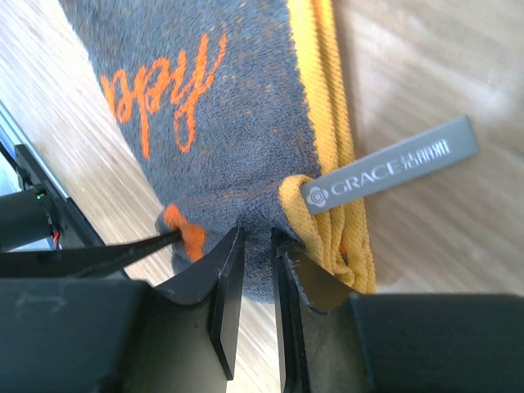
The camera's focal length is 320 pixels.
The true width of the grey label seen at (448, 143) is 13 mm.
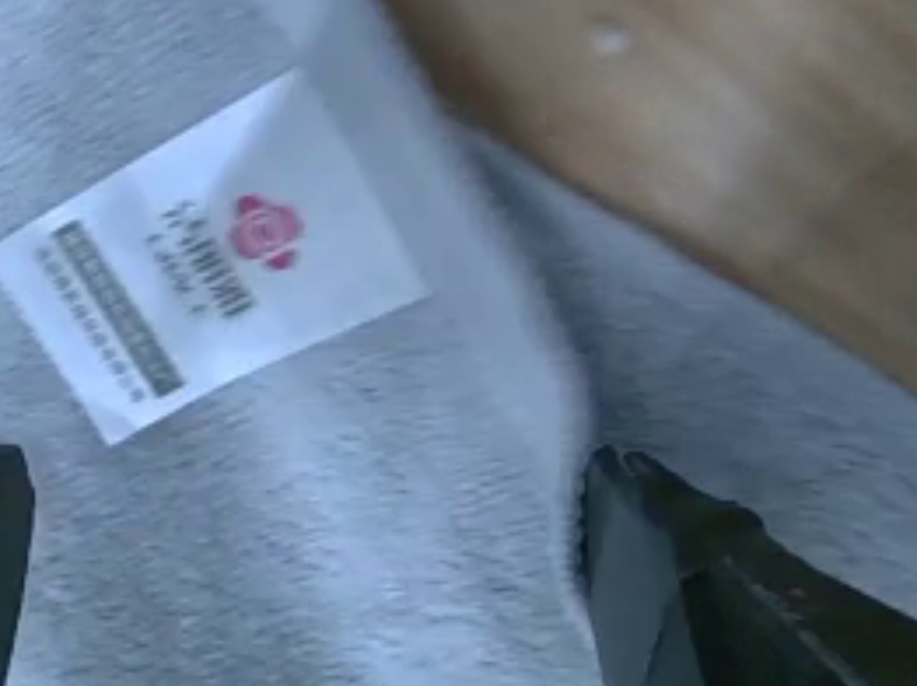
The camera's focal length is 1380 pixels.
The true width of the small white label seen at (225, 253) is 29 mm.
